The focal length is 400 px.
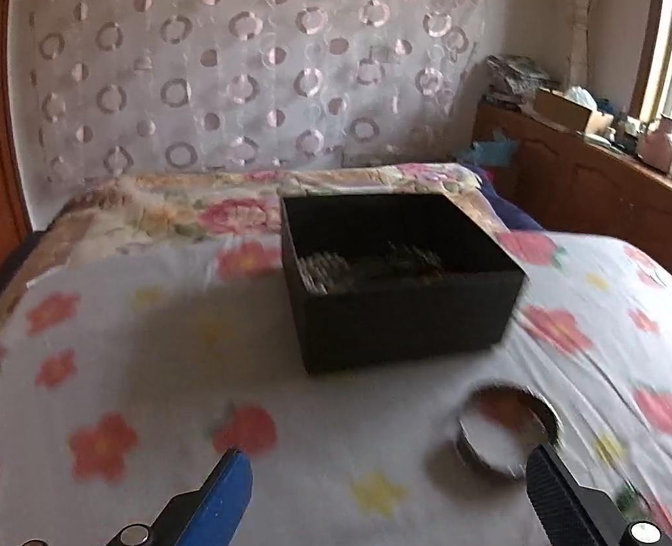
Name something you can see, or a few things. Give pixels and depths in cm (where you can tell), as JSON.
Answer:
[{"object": "pearl necklace", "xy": [325, 271]}, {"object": "wooden sideboard", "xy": [653, 207], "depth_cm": 110.6}, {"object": "black box", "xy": [401, 271]}, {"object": "silver bangle", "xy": [506, 428]}, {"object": "sheet", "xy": [325, 489], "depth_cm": 16.0}]

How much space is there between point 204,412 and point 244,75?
75.03 inches

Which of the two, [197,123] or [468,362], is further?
[197,123]

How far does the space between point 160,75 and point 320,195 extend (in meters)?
1.816

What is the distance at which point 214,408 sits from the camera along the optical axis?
0.197 meters

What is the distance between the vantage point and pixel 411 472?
16.7 centimetres

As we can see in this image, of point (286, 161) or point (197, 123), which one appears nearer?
point (197, 123)

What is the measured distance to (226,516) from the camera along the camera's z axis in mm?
87

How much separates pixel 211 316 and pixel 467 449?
0.595ft

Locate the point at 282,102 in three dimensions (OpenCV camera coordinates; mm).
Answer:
(-279, -852, 1872)

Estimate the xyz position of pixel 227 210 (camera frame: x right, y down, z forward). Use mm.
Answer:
(-297, -177, 1075)

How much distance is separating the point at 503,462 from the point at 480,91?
2.299m

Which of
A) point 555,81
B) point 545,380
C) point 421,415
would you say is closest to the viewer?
point 421,415

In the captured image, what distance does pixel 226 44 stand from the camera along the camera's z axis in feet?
5.394

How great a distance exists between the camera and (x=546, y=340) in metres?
0.251

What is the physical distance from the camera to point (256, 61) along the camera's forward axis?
1727 mm

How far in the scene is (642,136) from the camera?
132.0cm

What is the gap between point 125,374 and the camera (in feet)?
0.704
